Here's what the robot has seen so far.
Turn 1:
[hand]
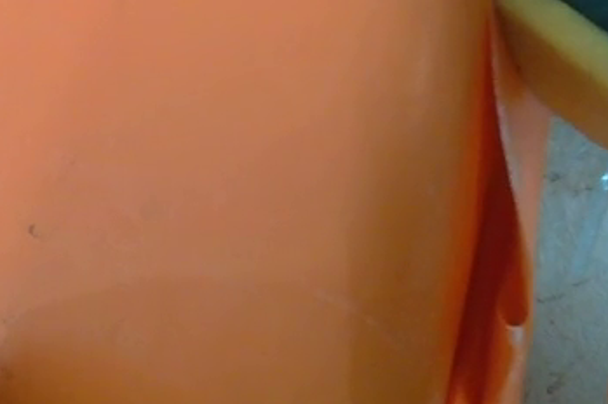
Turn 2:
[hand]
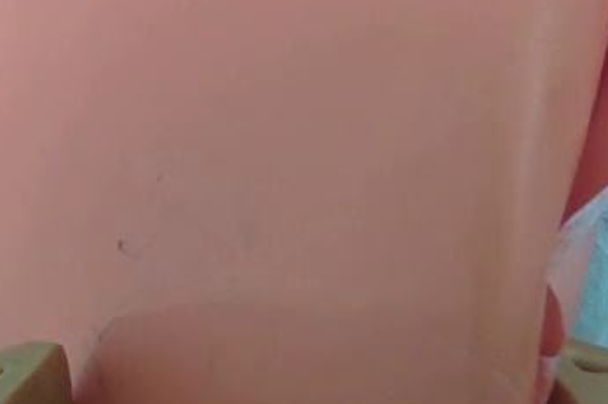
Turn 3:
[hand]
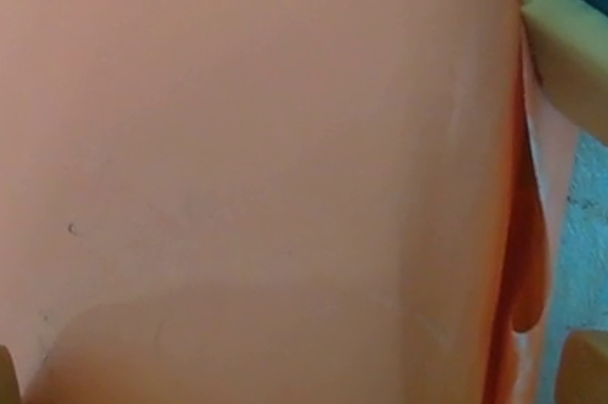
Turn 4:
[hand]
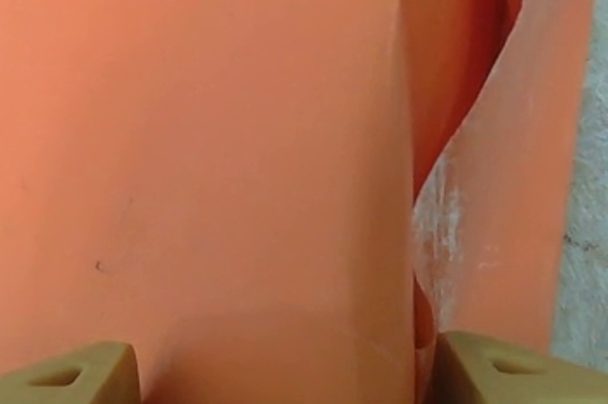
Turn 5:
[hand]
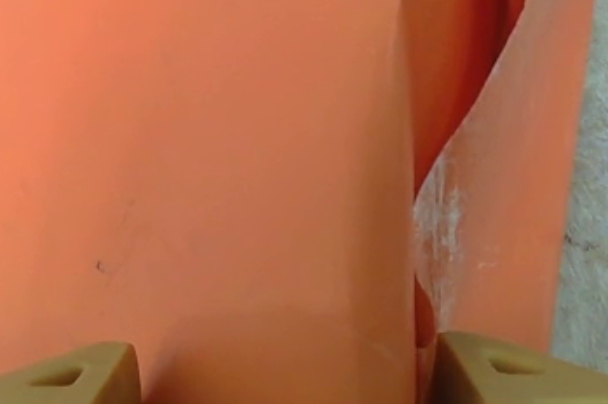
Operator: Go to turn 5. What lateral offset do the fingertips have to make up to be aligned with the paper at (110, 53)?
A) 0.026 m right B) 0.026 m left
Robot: B)
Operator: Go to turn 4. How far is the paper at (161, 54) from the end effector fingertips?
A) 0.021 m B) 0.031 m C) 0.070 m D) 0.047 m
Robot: D)
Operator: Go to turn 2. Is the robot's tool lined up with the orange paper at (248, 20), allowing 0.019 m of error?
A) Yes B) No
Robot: B)
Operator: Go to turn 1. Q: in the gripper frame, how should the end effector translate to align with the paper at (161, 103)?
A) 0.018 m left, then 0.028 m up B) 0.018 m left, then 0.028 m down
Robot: A)
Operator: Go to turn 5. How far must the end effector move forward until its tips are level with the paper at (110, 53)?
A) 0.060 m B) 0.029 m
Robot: B)
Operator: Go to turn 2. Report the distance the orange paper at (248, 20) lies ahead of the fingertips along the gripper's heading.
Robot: 0.015 m
